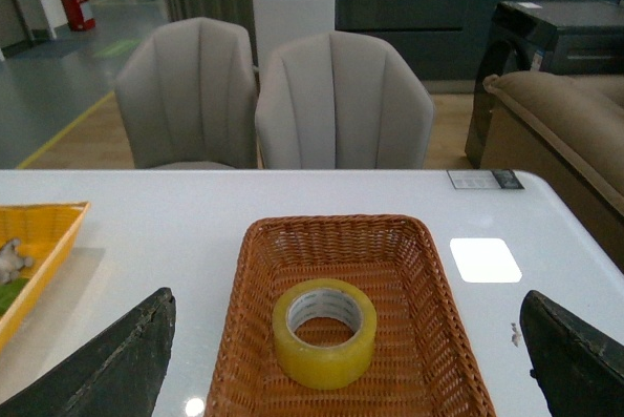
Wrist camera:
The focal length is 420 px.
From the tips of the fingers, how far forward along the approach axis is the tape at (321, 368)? 19.8 cm.
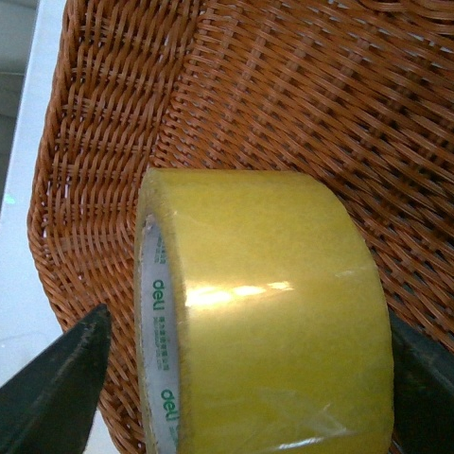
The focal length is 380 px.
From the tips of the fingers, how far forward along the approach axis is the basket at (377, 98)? 6.8 cm.
